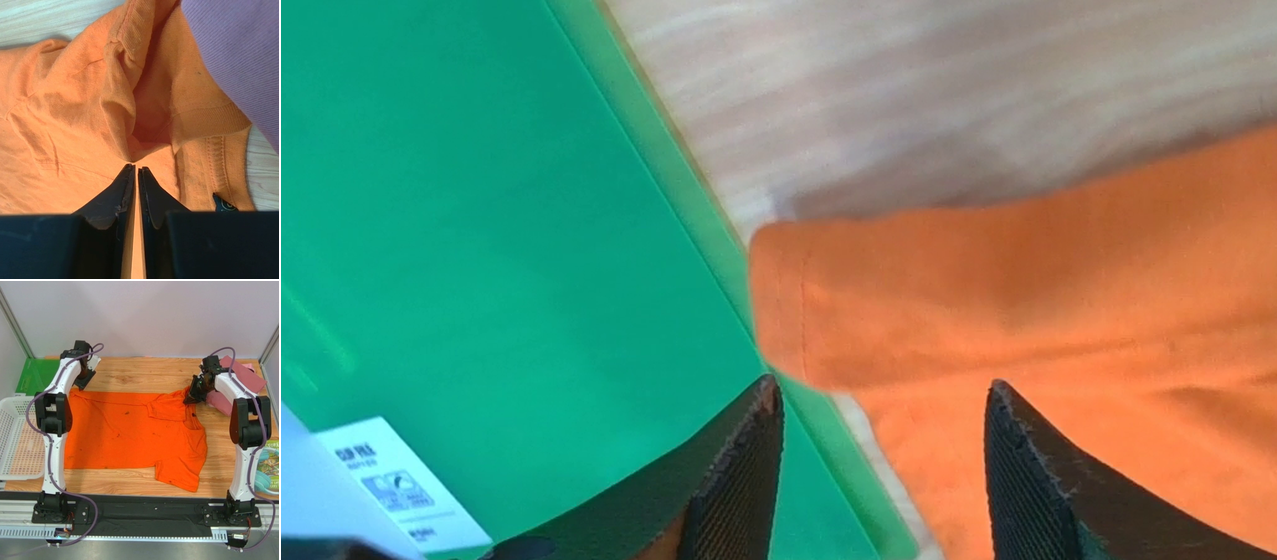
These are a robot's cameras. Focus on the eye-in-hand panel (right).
the green sheet located at <360, 167> left/right of gripper	left
the green sheet located at <360, 167> along-axis distance ahead of gripper (cm)	9.8
